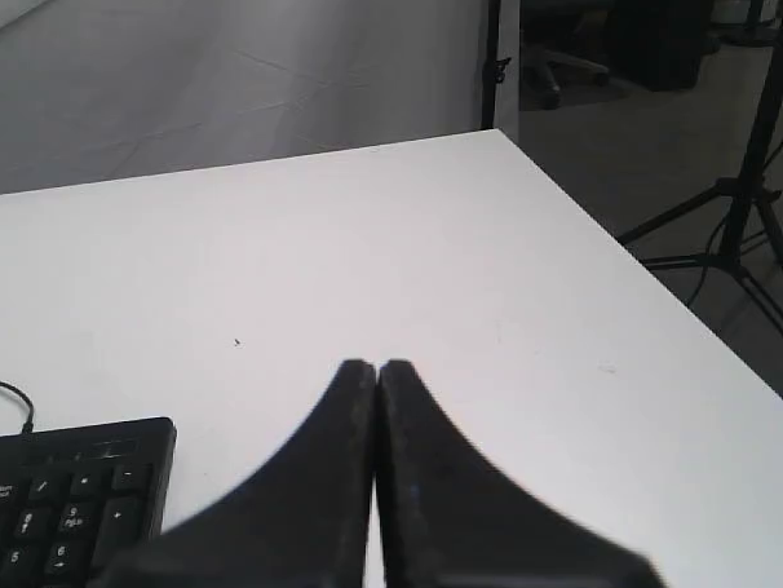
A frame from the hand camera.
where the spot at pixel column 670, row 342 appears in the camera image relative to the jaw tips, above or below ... Above.
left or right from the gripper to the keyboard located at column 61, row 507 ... Left.
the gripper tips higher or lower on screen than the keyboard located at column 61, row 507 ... Higher.
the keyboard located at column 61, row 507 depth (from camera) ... 30.3 cm.
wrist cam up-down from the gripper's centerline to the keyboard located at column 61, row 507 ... Down 14.1 cm.
